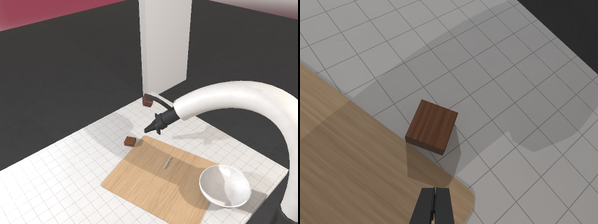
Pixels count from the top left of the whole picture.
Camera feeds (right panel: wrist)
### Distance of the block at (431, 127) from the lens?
The block at (431, 127) sits about 0.183 meters away.

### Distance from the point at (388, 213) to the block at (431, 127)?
Close to 0.075 meters.

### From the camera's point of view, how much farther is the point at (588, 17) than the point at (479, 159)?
The point at (588, 17) sits 1.380 meters further back.

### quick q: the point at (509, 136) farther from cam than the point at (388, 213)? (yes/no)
yes

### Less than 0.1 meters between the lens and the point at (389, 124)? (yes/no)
no

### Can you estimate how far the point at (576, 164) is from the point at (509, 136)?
That's roughly 0.070 meters.

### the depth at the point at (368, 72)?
Its depth is about 0.218 meters.

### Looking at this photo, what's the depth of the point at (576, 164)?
That's 0.211 meters.

